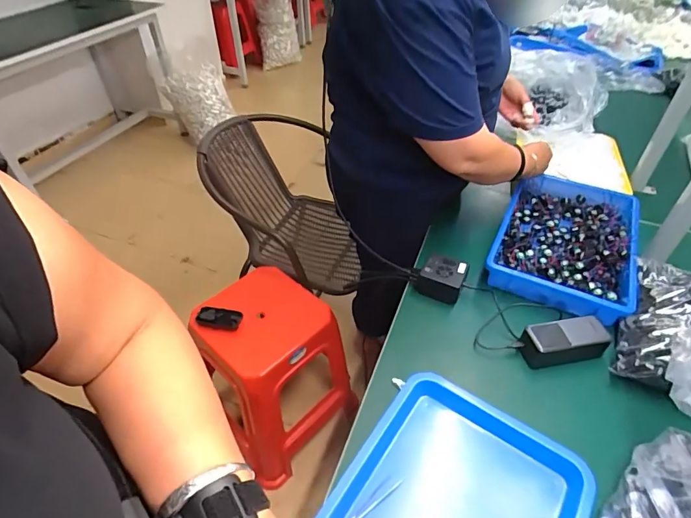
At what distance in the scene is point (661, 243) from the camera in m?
0.804

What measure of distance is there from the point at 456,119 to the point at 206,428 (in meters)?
0.577

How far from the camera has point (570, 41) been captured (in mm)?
2104

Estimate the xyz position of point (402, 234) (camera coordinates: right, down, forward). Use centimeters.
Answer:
(14.7, -6.4, 108.4)

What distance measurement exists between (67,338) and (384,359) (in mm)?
495

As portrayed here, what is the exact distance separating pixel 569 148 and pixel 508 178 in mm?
466

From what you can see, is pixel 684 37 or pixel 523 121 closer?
pixel 523 121

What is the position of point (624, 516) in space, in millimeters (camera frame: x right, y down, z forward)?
(311, 287, 468)

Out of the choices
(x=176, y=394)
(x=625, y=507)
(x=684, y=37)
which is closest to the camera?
(x=176, y=394)

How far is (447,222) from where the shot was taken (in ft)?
3.344

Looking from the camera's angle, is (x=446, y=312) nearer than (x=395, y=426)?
No

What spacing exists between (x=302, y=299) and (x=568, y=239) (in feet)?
2.098

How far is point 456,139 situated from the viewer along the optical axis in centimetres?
70.6

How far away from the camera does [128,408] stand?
28.8cm

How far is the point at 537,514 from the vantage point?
0.524 meters

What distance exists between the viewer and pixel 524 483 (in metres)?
0.547

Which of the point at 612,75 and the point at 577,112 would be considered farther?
the point at 612,75

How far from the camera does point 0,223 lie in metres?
0.206

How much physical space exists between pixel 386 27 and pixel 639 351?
1.940 feet

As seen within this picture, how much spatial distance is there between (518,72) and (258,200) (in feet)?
3.099

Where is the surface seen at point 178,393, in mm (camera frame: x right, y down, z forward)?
(-120, 98, 305)

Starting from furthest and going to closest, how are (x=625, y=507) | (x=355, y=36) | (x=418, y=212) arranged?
(x=418, y=212) → (x=355, y=36) → (x=625, y=507)

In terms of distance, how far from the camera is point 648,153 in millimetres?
982
